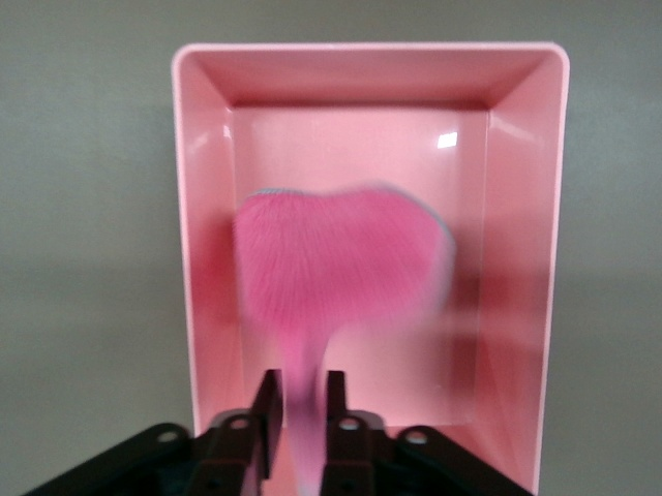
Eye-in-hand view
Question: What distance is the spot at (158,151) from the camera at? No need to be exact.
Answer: About 34 centimeters.

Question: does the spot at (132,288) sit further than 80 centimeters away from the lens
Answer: No.

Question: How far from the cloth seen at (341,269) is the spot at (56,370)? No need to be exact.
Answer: About 33 centimeters.

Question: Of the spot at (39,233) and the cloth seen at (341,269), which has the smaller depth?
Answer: The cloth seen at (341,269).

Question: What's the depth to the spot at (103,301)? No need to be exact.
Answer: About 36 centimeters.

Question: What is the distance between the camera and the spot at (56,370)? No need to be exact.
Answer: About 37 centimeters.

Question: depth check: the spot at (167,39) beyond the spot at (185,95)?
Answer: Yes.

